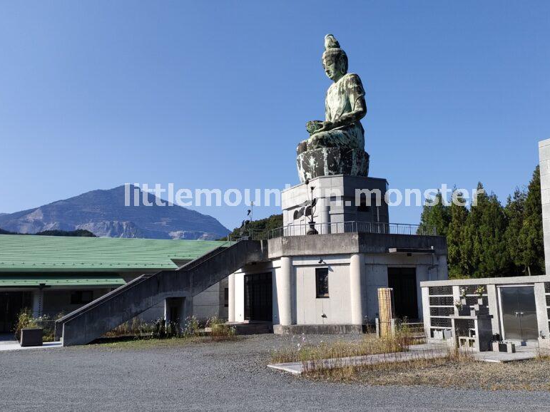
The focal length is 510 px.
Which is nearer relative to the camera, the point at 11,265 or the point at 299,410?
the point at 299,410

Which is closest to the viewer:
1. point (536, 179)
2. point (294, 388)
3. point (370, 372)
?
point (294, 388)

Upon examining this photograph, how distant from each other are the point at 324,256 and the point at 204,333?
6.90 meters

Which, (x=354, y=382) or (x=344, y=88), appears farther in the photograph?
(x=344, y=88)

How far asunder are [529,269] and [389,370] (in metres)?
33.7

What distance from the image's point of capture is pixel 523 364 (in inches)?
488

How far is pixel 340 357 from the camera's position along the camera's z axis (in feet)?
45.6

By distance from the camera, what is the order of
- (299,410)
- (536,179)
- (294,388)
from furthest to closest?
1. (536,179)
2. (294,388)
3. (299,410)

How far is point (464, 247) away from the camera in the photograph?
4475 cm

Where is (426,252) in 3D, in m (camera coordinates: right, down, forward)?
(7.85, 2.43, 26.03)

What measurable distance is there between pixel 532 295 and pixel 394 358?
207 inches

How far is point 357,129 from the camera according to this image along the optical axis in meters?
29.7

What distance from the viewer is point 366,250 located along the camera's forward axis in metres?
24.4

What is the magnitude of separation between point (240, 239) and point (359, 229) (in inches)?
261

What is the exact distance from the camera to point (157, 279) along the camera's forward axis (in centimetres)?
2366

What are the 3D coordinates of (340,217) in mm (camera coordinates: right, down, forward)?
(3515, 591, 27057)

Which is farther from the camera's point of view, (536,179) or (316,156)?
(536,179)

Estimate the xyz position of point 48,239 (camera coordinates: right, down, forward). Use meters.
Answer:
(-14.33, 2.15, 33.33)

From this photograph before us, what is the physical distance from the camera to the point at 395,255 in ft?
83.9

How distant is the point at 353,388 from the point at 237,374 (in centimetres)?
333

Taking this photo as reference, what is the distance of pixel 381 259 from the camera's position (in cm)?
2504

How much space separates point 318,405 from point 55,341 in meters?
17.5

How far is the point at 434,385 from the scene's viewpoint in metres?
10.2
